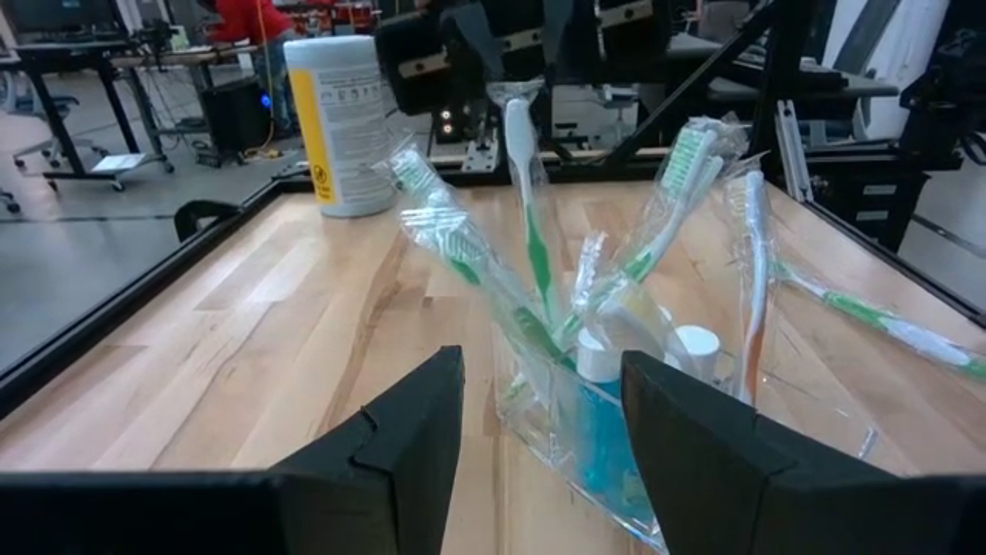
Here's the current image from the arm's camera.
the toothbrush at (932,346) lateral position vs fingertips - right: 31 centimeters
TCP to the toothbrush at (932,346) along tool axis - 23 centimeters
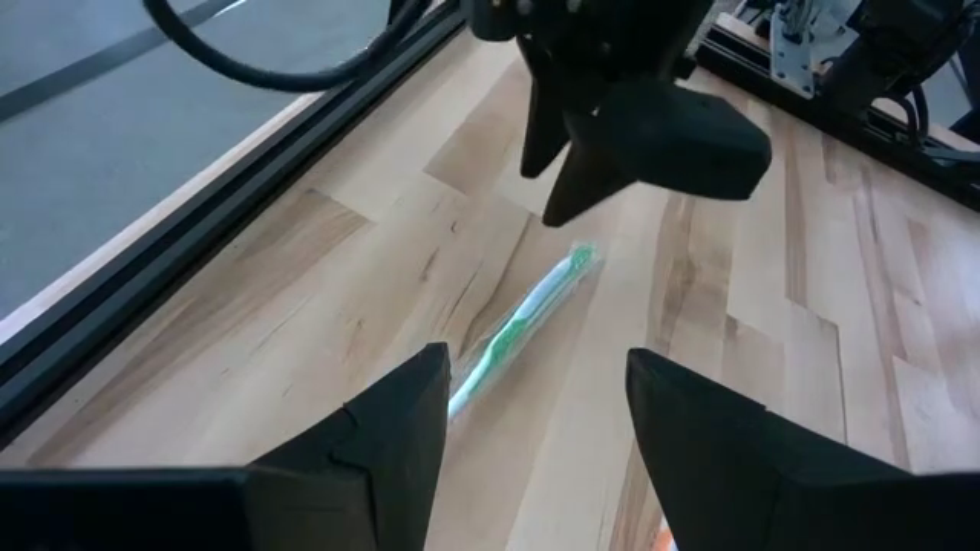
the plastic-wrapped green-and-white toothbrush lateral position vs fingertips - right: 3 centimeters
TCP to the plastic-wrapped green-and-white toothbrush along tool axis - 19 centimeters
